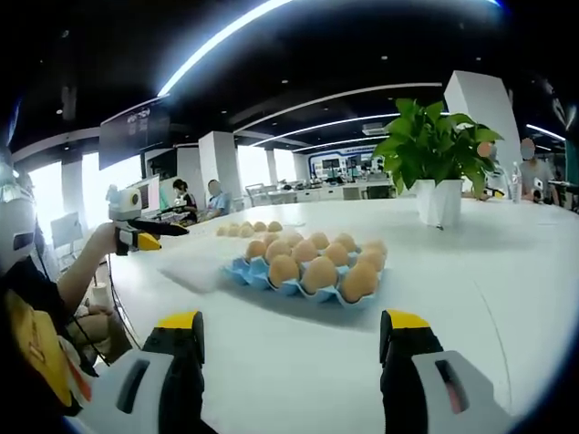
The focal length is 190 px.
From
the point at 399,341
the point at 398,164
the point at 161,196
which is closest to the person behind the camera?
the point at 399,341

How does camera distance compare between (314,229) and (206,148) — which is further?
(206,148)

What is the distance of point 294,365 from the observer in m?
0.130

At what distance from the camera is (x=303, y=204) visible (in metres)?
1.194

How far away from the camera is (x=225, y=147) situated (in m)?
4.301

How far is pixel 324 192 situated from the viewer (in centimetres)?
293.0

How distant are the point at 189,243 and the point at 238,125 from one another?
423.5cm

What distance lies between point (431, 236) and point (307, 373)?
0.401 m

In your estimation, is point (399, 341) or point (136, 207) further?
point (136, 207)

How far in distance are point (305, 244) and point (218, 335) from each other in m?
0.172

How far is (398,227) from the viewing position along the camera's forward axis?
461 millimetres

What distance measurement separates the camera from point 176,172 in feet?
6.264

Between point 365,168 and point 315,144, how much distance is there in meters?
1.560

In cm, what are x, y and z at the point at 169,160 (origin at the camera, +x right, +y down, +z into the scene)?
(-142.0, -67.1, 187.2)

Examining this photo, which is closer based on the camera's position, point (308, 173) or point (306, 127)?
point (306, 127)

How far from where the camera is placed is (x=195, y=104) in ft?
8.727

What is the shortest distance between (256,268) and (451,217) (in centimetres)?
50.7

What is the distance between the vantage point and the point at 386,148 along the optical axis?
44.8 cm

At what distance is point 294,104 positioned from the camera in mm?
3434

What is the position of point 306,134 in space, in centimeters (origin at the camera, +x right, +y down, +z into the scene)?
(48.1, -233.0, 503.7)

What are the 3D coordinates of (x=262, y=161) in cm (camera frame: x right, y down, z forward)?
(-77.0, -155.4, 520.2)

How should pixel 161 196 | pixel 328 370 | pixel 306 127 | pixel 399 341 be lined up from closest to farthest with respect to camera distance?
pixel 399 341 < pixel 328 370 < pixel 161 196 < pixel 306 127

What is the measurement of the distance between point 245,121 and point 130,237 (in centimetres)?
436.0
